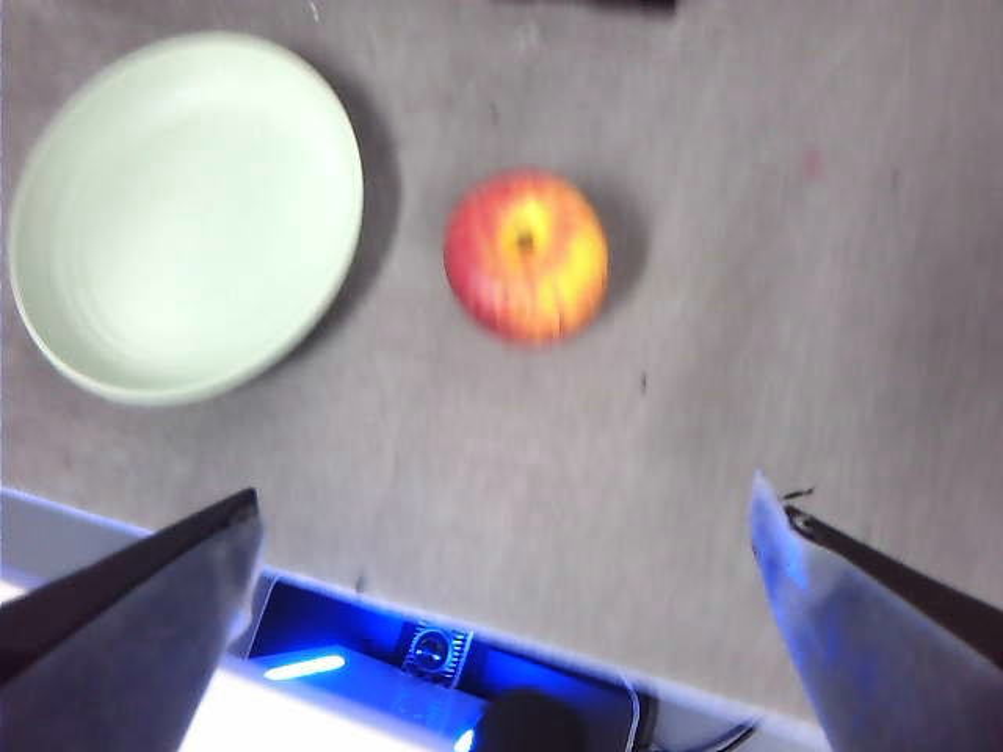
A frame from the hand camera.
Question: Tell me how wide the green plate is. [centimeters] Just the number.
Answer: 20.1

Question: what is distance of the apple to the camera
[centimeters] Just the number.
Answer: 28.8

